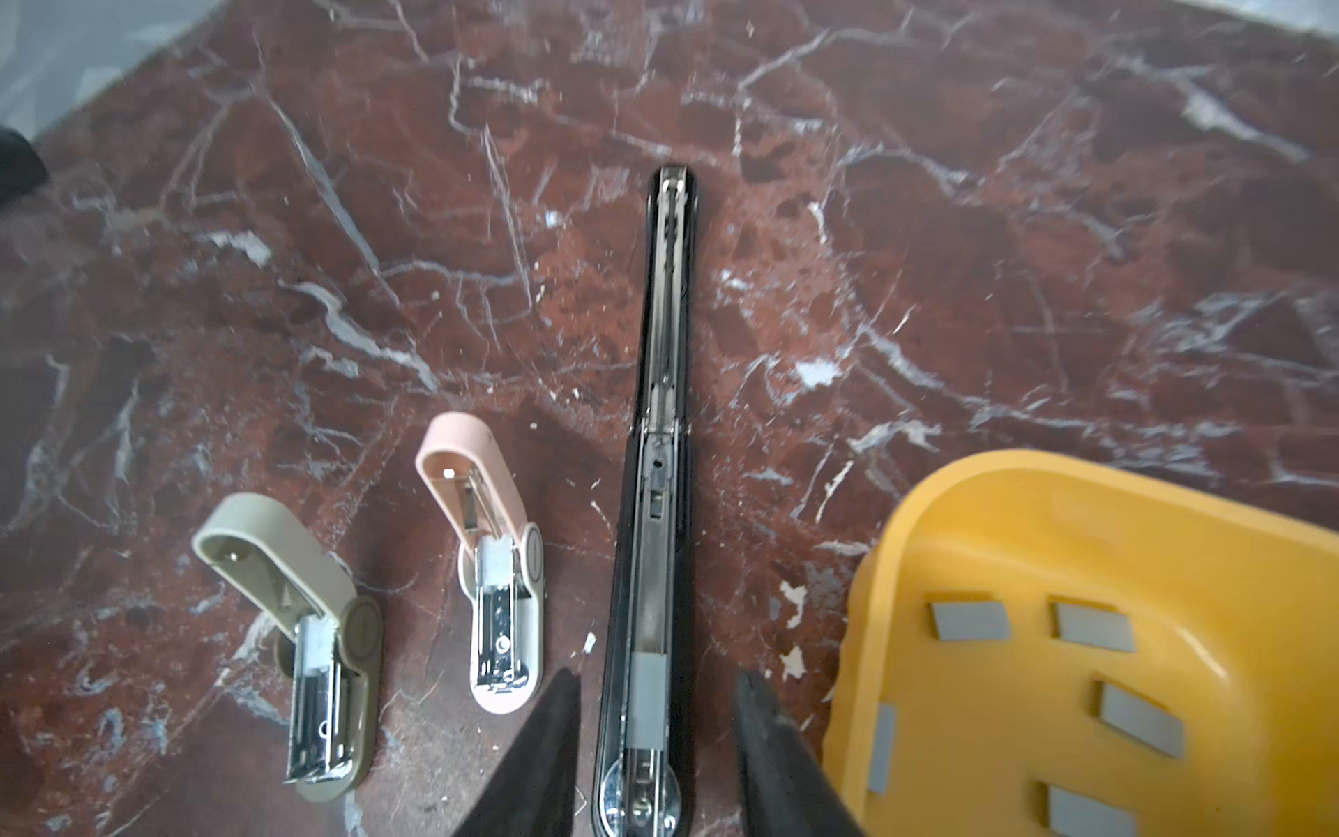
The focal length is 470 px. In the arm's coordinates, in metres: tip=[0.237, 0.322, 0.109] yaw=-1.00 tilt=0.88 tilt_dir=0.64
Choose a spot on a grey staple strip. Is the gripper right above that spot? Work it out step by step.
Grey staple strip: pixel (646, 699)
Going straight down, the gripper lands at: (665, 670)
Offset right in the image ≈ -0.006 m
Offset up in the image ≈ -0.008 m
Image right, in the arm's axes = (cos(yaw), sin(yaw)) = (cos(-1.00), sin(-1.00)) = (0.540, -0.841)
Image up, in the arm's axes = (-sin(yaw), cos(yaw)) = (0.841, 0.540)
Move = offset right × image right + offset up × image up = -0.006 × (0.540, -0.841) + (-0.008) × (0.841, 0.540) = (-0.010, 0.001) m
Goal = tip + move = (0.237, 0.322) + (-0.010, 0.001) = (0.227, 0.323) m
Distance to move = √((-0.010)² + 0.001²) = 0.010 m
Lined up (within 0.02 m)? 0.010 < 0.02, so yes
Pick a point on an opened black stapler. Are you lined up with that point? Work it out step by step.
Opened black stapler: pixel (657, 507)
Going straight down, the gripper lands at: (665, 670)
Offset right in the image ≈ -0.002 m
Offset up in the image ≈ 0.054 m
Image right, in the arm's axes = (cos(yaw), sin(yaw)) = (cos(-1.00), sin(-1.00)) = (0.540, -0.841)
Image up, in the arm's axes = (-sin(yaw), cos(yaw)) = (0.841, 0.540)
Move = offset right × image right + offset up × image up = -0.002 × (0.540, -0.841) + 0.054 × (0.841, 0.540) = (0.044, 0.031) m
Goal = tip + move = (0.237, 0.322) + (0.044, 0.031) = (0.281, 0.353) m
Distance to move = √(0.044² + 0.031²) = 0.054 m
Lined up (within 0.02 m)? 0.054 ≥ 0.02, so no
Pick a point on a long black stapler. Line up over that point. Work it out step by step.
Long black stapler: pixel (657, 448)
Going straight down, the gripper lands at: (665, 670)
Offset right in the image ≈ -0.002 m
Offset up in the image ≈ 0.078 m
Image right, in the arm's axes = (cos(yaw), sin(yaw)) = (cos(-1.00), sin(-1.00)) = (0.540, -0.841)
Image up, in the arm's axes = (-sin(yaw), cos(yaw)) = (0.841, 0.540)
Move = offset right × image right + offset up × image up = -0.002 × (0.540, -0.841) + 0.078 × (0.841, 0.540) = (0.065, 0.044) m
Goal = tip + move = (0.237, 0.322) + (0.065, 0.044) = (0.302, 0.366) m
Distance to move = √(0.065² + 0.044²) = 0.078 m
Lined up already (within 0.02 m)? 0.078 ≥ 0.02, so no
